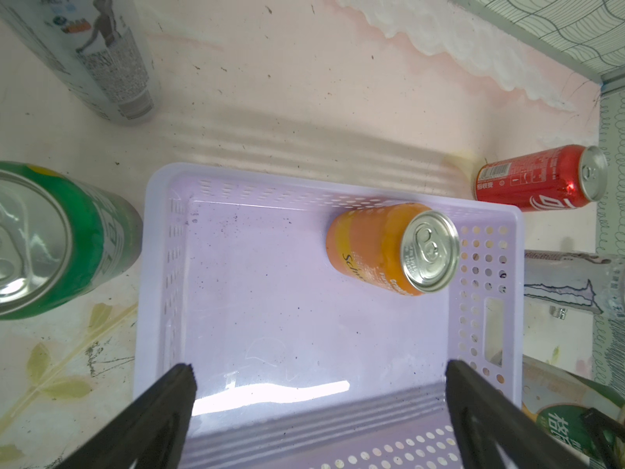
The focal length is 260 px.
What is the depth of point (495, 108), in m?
0.387
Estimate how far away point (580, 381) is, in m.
0.270
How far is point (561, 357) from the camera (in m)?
0.447
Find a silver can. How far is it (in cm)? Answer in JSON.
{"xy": [601, 284], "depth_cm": 24.1}
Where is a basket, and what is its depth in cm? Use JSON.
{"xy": [317, 355], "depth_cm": 27.3}
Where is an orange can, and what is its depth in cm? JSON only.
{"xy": [393, 246], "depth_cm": 17.7}
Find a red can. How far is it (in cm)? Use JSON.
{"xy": [559, 178], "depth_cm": 27.2}
